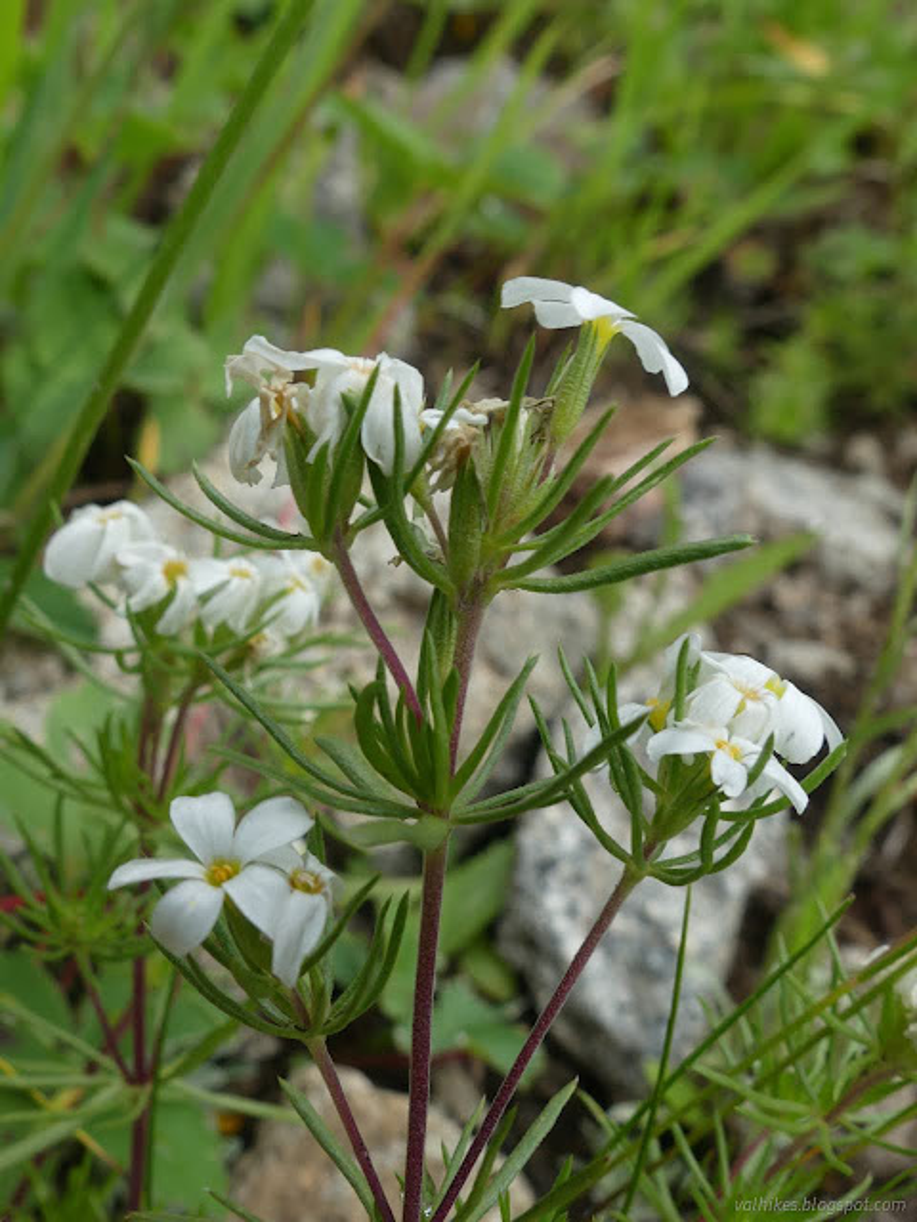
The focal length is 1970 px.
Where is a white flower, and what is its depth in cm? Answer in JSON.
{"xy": [216, 865], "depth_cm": 12.2}
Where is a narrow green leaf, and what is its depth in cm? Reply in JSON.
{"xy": [631, 566], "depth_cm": 12.1}
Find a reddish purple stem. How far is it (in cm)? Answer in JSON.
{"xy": [373, 625], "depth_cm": 12.7}
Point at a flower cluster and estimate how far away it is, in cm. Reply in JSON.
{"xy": [394, 388], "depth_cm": 11.9}
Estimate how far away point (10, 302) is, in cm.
29.1
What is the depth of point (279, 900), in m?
0.12
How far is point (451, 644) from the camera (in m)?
0.13
